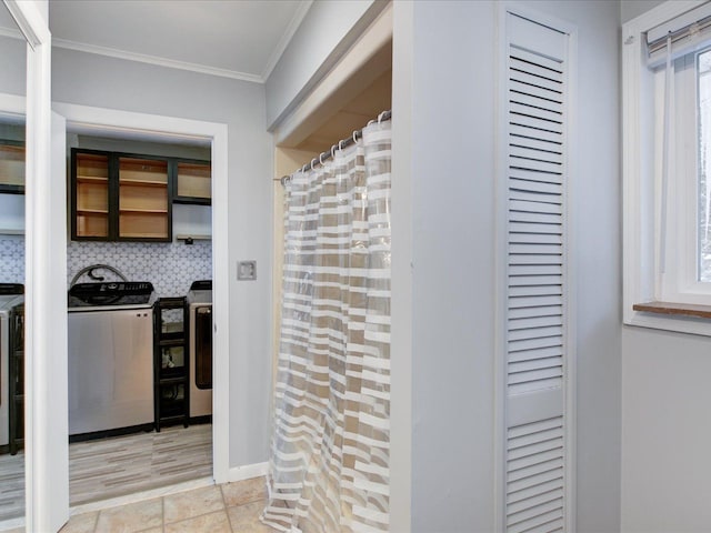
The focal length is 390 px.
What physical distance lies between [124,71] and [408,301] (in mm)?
2253

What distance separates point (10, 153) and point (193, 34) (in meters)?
1.14

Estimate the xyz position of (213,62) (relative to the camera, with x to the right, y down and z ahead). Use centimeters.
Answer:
(-85, -122, 232)

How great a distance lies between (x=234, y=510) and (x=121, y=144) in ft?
11.0

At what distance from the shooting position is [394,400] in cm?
111

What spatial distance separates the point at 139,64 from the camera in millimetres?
2266

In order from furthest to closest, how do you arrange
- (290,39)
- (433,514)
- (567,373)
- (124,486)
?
(124,486) → (290,39) → (567,373) → (433,514)

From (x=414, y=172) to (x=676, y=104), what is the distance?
98cm

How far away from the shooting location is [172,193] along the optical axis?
12.0 feet

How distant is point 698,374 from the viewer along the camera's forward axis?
3.86 ft

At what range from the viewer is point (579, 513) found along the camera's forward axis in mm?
1277

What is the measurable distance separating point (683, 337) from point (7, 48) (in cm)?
233

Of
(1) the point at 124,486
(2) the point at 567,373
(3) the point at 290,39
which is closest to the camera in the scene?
(2) the point at 567,373

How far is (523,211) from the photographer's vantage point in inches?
46.6

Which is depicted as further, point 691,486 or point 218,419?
point 218,419

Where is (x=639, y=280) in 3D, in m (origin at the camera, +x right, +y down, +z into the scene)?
(0.97, 0.05, 1.32)

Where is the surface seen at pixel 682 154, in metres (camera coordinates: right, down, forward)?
(1.08, -0.37, 1.28)

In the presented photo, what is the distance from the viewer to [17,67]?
131 cm

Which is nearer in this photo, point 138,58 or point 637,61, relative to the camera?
point 637,61

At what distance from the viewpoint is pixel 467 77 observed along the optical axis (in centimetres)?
110

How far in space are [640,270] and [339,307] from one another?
1.15 meters

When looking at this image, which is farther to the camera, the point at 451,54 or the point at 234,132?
the point at 234,132

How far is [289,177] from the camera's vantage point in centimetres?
233
